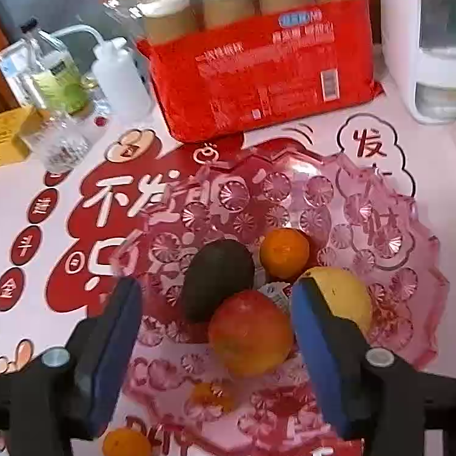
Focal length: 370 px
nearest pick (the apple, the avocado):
the apple
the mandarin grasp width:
0.048 m
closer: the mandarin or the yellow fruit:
the yellow fruit
